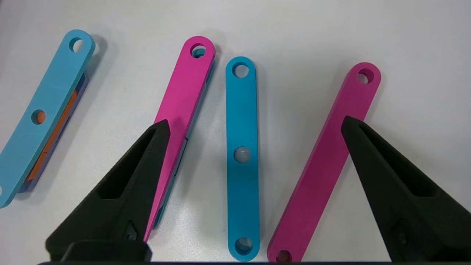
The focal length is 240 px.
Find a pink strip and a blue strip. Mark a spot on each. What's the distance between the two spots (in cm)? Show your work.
Pink strip: at (291, 236), depth ≈ 13.0 cm
Blue strip: at (241, 87), depth ≈ 14.3 cm
Gap in the image plane ≈ 8.8 cm
Depth gap = 14.3 − 13.0 = 1.3 cm
Distance = √(gap in the image plane² + depth gap²) = √(8.8² + 1.3²) = 8.9 cm
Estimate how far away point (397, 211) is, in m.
0.082
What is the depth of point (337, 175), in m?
0.133
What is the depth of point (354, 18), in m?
0.149
